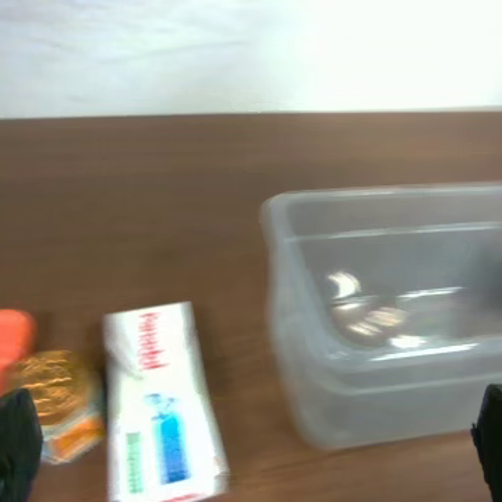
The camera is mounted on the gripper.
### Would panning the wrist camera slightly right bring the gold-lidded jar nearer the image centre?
No

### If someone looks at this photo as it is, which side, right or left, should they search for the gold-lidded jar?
Left

